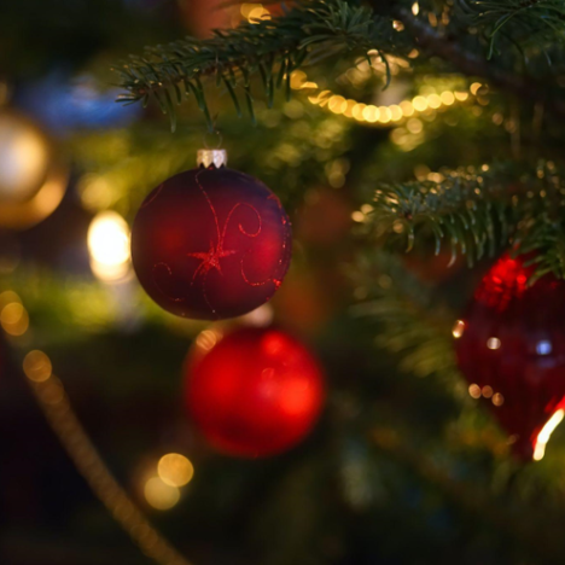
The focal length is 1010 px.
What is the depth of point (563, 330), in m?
0.457
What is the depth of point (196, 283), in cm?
43.4
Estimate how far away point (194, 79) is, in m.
0.433
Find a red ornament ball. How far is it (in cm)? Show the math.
Pixel: (211, 244)
Edge pixels: (132, 256), (291, 231)
Size in pixels = sqrt((291 - 132)^2 + (256 - 231)^2) = 161 px
True size: about 7.0 cm
Depth = focal length * true size / size in pixels = 1010 * 7.0 / 161 = 43.9 cm
